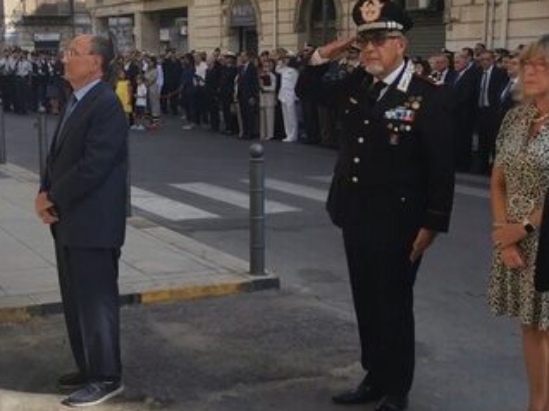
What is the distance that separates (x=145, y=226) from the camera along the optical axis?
9.41 meters

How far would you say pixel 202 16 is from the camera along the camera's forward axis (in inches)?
1325

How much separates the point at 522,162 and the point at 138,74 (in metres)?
21.3

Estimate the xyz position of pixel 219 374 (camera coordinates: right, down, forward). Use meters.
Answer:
(-0.31, 0.96, 5.32)

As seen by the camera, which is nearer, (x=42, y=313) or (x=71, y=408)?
(x=71, y=408)

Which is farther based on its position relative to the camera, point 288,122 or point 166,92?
point 166,92

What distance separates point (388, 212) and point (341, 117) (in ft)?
1.88

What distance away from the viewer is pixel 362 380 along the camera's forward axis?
513 cm

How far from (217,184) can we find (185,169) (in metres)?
1.96

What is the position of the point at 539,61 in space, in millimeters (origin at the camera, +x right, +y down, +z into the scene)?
(1107, -606, 4069)

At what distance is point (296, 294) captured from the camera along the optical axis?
7.07 meters

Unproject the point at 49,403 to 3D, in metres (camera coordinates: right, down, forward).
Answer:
(-1.18, 1.04, 4.83)

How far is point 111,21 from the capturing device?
41199 millimetres

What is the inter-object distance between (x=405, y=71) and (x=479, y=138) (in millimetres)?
10072

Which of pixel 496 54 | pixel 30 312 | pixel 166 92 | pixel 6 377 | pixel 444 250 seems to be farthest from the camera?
pixel 166 92

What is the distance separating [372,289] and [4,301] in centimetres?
293

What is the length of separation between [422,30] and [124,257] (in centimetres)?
1710

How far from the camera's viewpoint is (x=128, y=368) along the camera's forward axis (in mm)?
5383

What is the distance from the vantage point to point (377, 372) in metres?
4.82

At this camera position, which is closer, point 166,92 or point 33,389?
point 33,389

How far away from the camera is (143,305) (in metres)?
6.68

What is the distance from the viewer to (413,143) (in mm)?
4400

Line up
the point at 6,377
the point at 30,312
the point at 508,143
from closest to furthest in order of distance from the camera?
the point at 508,143, the point at 6,377, the point at 30,312
